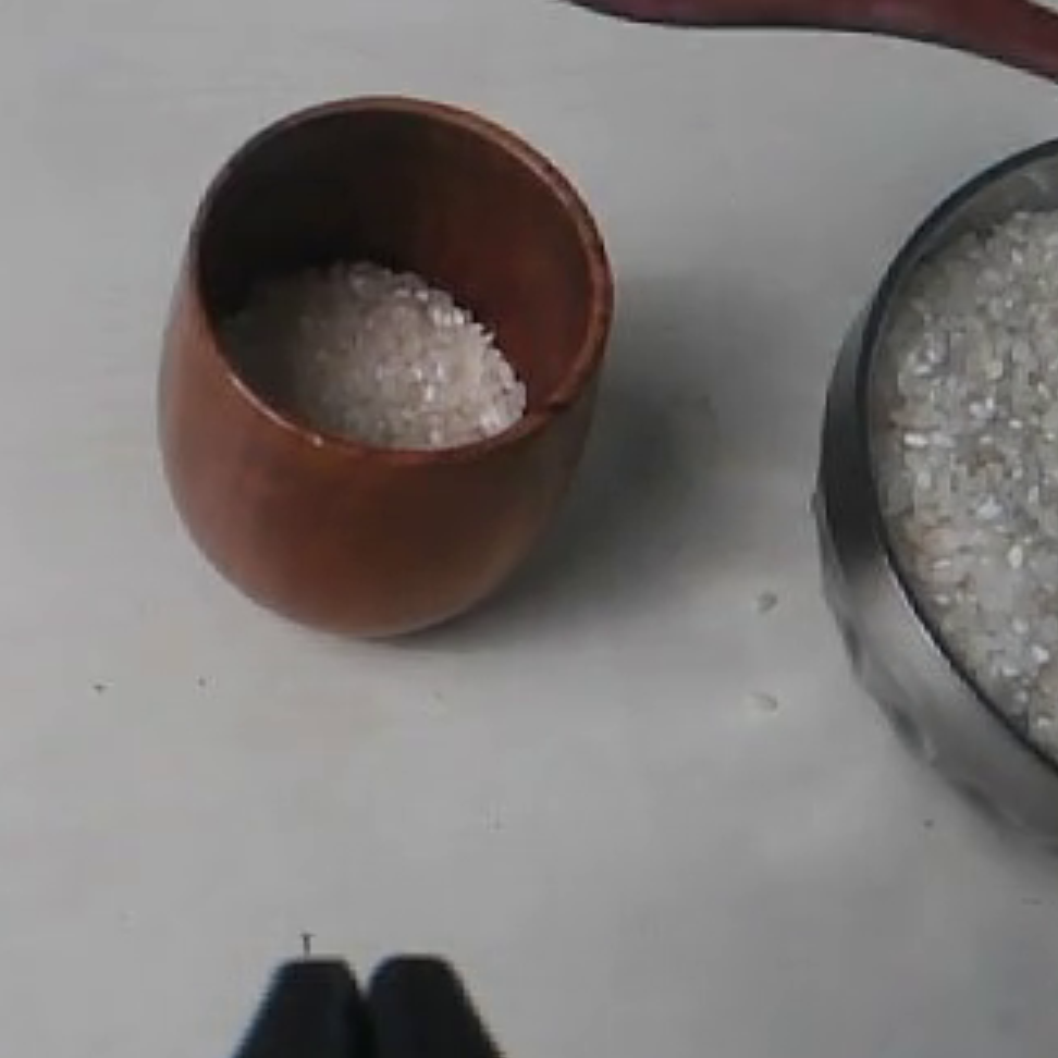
**Is the breadth of the bowl at pixel <360, 540> smaller than 0.11 m?
(A) Yes
(B) No**
A

**Checking: how far is the bowl at pixel <360, 540> from my camera right now?
(A) 0.120 m
(B) 0.257 m
(C) 0.175 m
(D) 0.082 m**
B

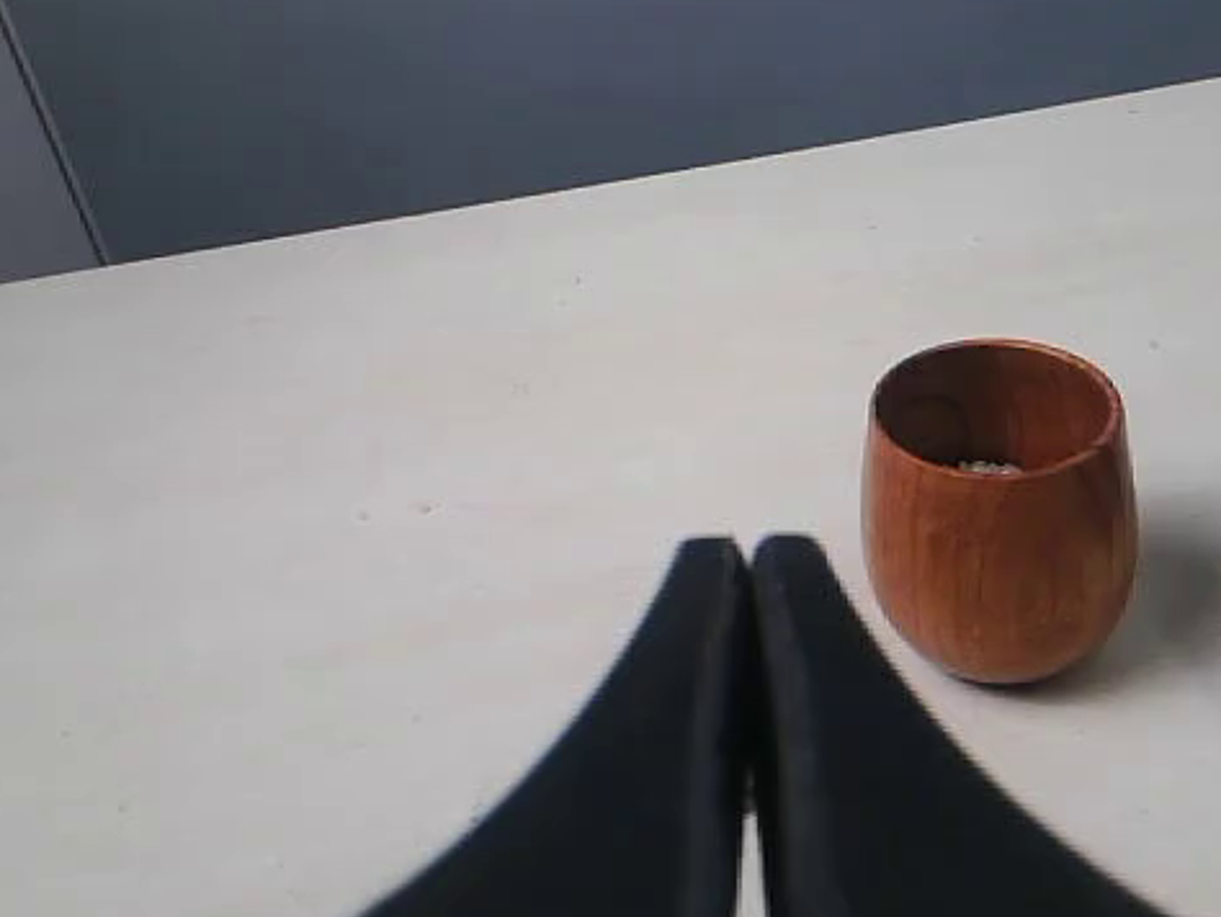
**Is the breadth of the cup at pixel <1026, 508> smaller than 0.1 m?
(A) No
(B) Yes**
B

**Checking: how far is the cup at pixel <1026, 508> from my camera right now?
(A) 0.464 m
(B) 0.316 m**
B

